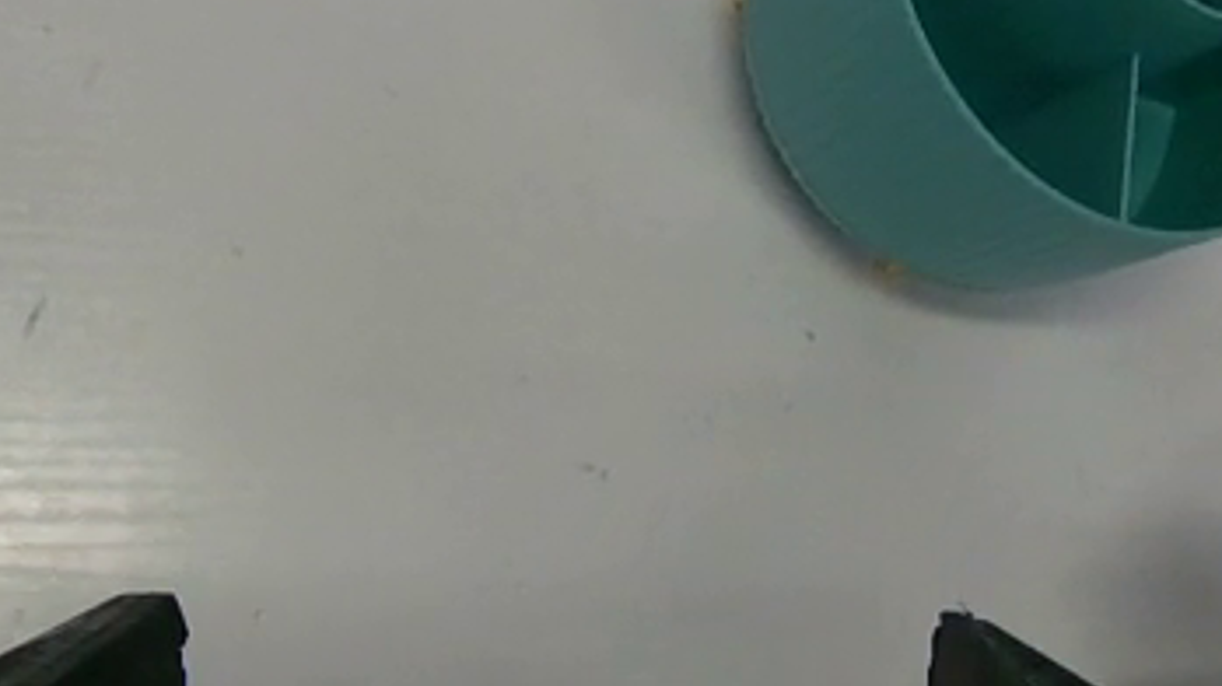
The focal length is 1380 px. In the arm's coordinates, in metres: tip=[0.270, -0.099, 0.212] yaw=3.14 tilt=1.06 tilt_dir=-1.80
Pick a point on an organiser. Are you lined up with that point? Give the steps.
Organiser: pixel (1010, 99)
Going straight down, the gripper lands at: (274, 651)
Error right in the picture: about 0.173 m
Error up in the picture: about 0.142 m
Picture right, in the arm's axes = (cos(yaw), sin(yaw)) = (cos(3.14), sin(3.14)) = (-1.000, 0.002)
Picture up, in the arm's axes = (-sin(yaw), cos(yaw)) = (-0.002, -1.000)
Move = error right * picture right + error up * picture up = 0.173 * (-1.000, 0.002) + 0.142 * (-0.002, -1.000) = (-0.173, -0.142) m
Target = tip + move = (0.270, -0.099) + (-0.173, -0.142) = (0.097, -0.241) m
Distance to move = sqrt((-0.173)^2 + (-0.142)^2) = 0.224 m
Lined up (within 0.02 m)? 0.224 >= 0.02, so no
